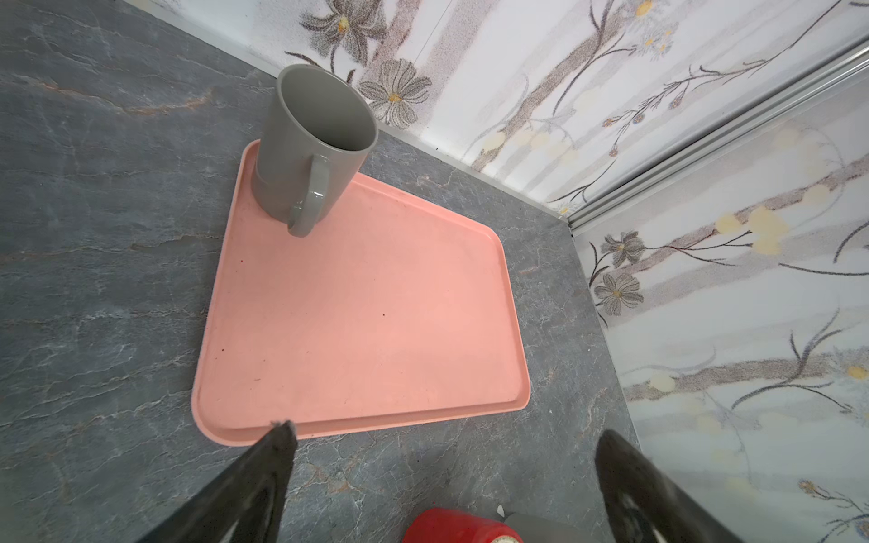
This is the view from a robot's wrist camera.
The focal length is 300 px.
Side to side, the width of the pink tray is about 38.2 centimetres.
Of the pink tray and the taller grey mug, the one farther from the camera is the pink tray.
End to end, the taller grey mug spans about 13.1 centimetres.
